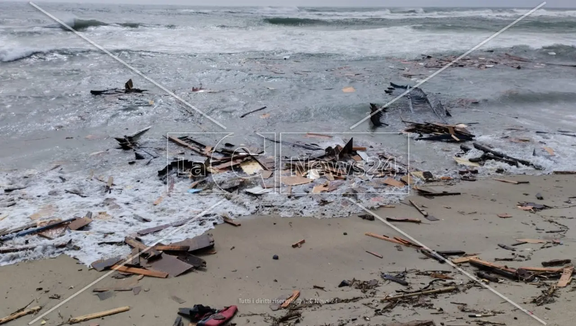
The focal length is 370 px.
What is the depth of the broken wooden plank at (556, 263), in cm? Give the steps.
Edge pixels: (541, 264), (571, 261)
Real span ≈ 34.3 cm
Apparent span = √((571 - 541)² + (264 - 261)²) = 30 px
Distance = focal length · real span / apparent span = 370 · 34.3 / 30 = 423.0 cm
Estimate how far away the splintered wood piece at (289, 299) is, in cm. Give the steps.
Edge pixels: (280, 308), (299, 290)
Real span ≈ 27.7 cm
Apparent span = √((299 - 280)² + (308 - 290)²) = 26 px
Distance = focal length · real span / apparent span = 370 · 27.7 / 26 = 394.2 cm
